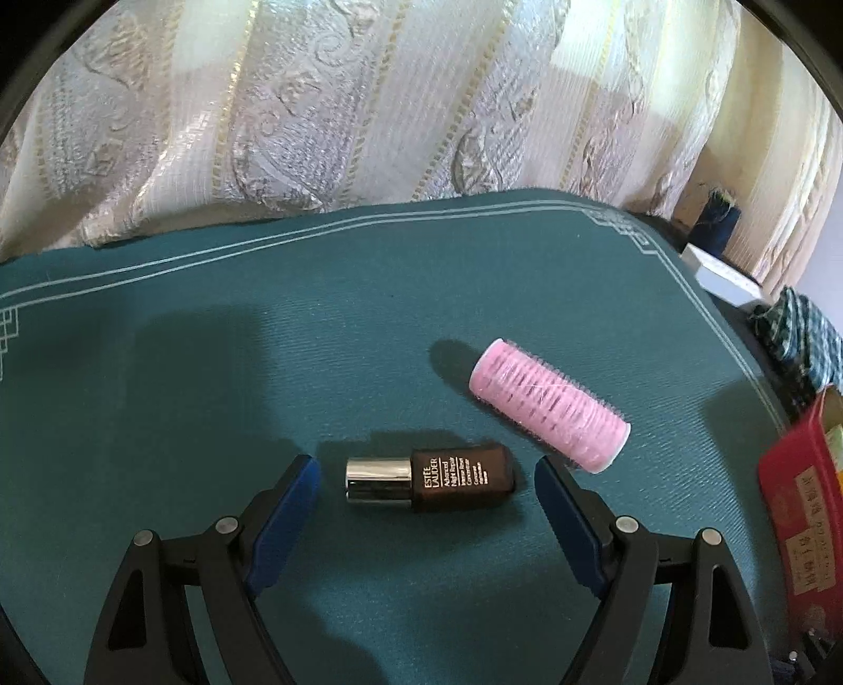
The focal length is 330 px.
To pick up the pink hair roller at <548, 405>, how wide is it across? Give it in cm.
2.8cm

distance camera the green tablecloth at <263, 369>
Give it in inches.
5.8in

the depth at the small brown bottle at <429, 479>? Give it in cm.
10.4cm

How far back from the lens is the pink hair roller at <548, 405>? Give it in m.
0.122m

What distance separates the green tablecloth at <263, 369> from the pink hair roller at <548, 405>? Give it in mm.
133mm

